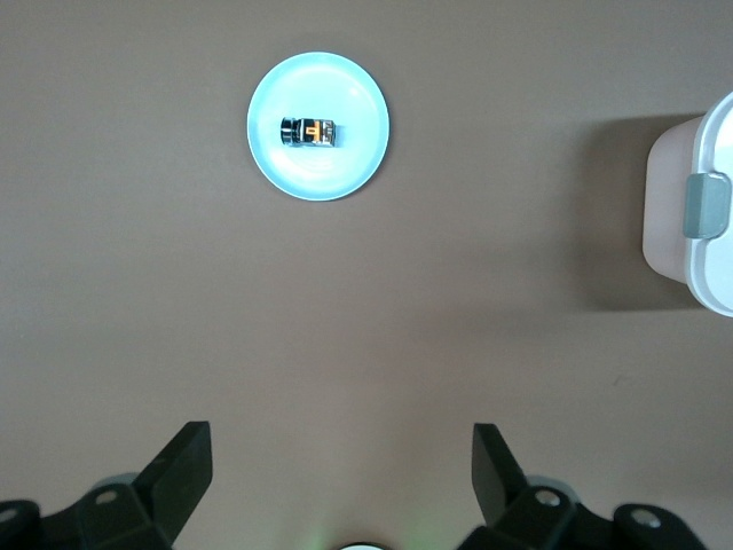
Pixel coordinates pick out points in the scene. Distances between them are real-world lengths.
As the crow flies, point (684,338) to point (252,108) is 671 mm.
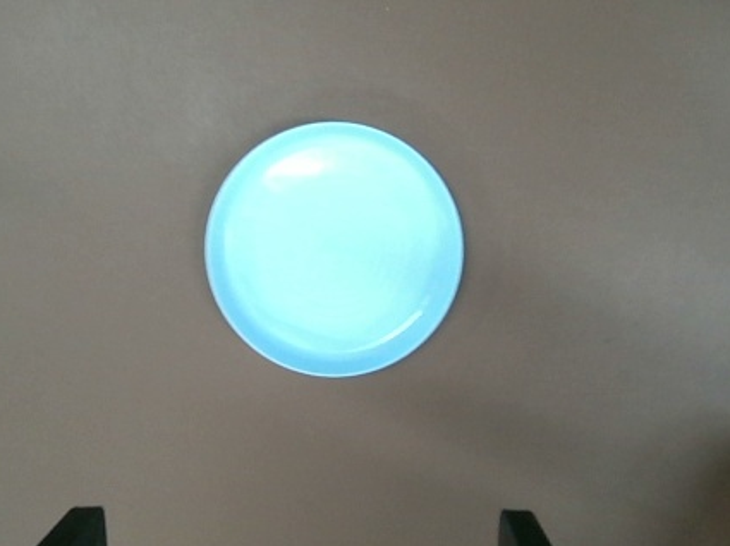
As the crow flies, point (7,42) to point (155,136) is 127 mm.
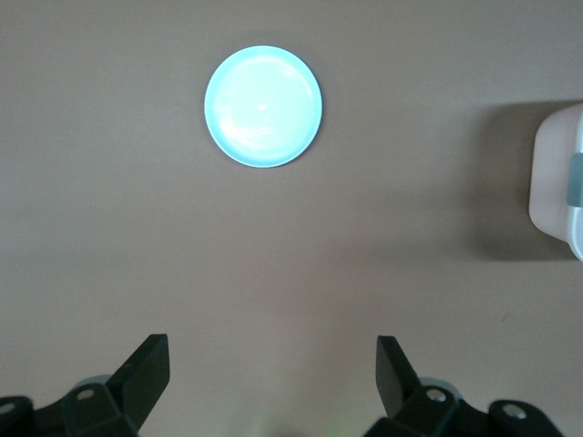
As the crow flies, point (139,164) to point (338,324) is 445 mm.
